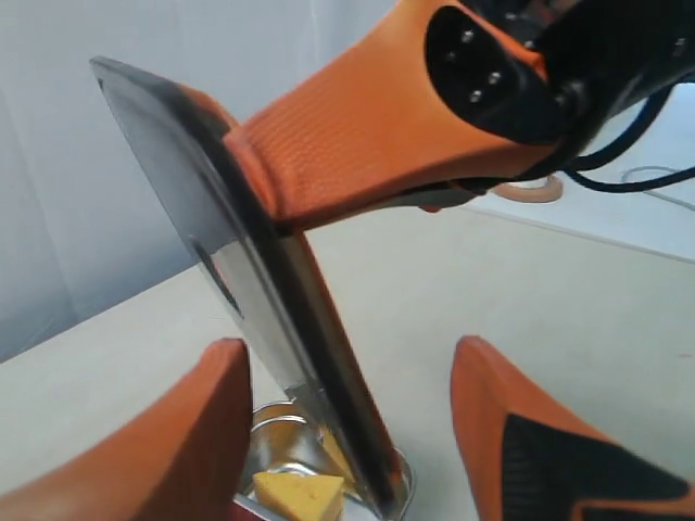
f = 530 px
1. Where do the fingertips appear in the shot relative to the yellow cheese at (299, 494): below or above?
Above
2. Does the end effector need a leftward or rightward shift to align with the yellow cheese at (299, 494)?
Left
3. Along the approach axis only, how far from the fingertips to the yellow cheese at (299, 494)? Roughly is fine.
Around 8 inches
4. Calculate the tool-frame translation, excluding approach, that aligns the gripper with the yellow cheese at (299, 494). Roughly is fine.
Left: 1 inch and down: 10 inches
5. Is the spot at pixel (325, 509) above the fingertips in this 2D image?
No
